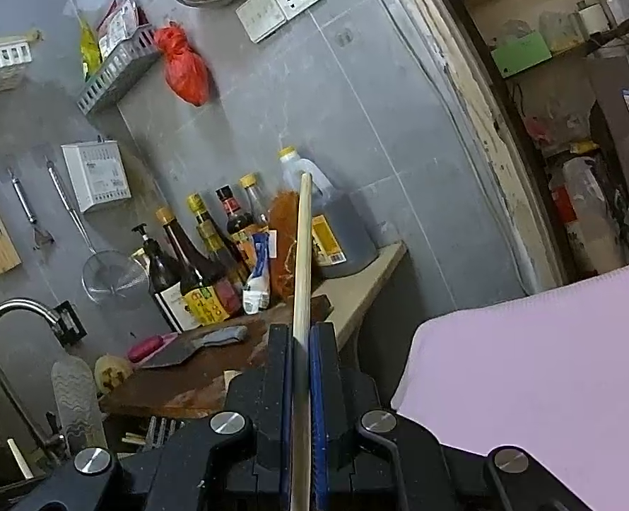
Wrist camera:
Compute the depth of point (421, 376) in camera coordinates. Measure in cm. about 38.6 cm
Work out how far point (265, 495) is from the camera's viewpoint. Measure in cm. about 6.9 cm
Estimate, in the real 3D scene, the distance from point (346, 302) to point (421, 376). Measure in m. about 0.290 m
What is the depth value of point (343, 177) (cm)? about 81.1 cm
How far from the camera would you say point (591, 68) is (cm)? about 108.4 cm
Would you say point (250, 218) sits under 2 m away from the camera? yes
